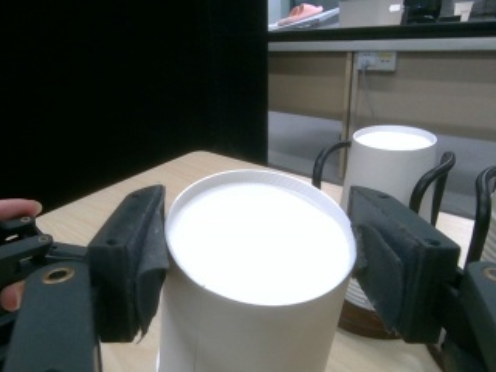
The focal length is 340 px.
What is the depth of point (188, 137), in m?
1.387
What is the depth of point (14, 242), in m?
0.181
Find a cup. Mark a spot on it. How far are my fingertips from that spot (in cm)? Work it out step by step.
Where the fingertips would meet: at (250, 205), depth ≈ 11.2 cm
Cup: at (256, 262), depth ≈ 8.3 cm
Ahead = object depth − fingertip depth = 8.3 − 11.2 = -2.9 cm
Right of the fingertips ≈ -0.1 cm
Down from the fingertips ≈ 1.2 cm
Distance = √(ahead² + right² + down²) = √((-2.9)² + (-0.1)² + 1.2²) = 3.1 cm
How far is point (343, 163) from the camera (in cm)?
184.8
